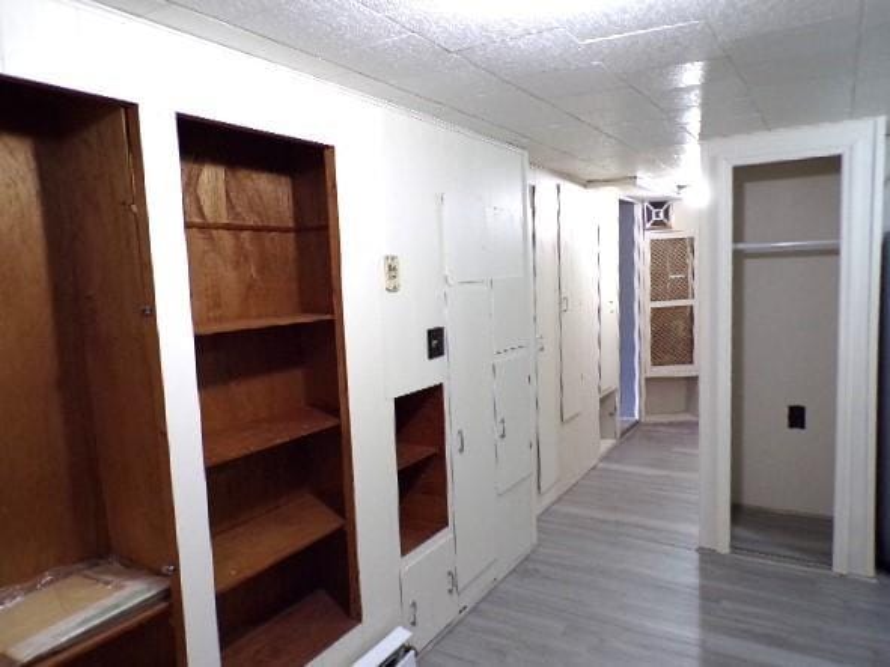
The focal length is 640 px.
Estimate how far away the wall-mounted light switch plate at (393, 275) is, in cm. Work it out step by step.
Edges: (391, 254), (392, 292)
True size ≈ 15.4 cm
Size in pixels = √((392 - 391)² + (292 - 254)²) = 38 px
Distance = focal length × true size / size in pixels = 640 × 15.4 / 38 = 259.4 cm
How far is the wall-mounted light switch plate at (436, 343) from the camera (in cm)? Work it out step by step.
Edges: (435, 326), (436, 358)
True size ≈ 14.0 cm
Size in pixels = √((436 - 435)² + (358 - 326)²) = 32 px
Distance = focal length × true size / size in pixels = 640 × 14.0 / 32 = 280.0 cm
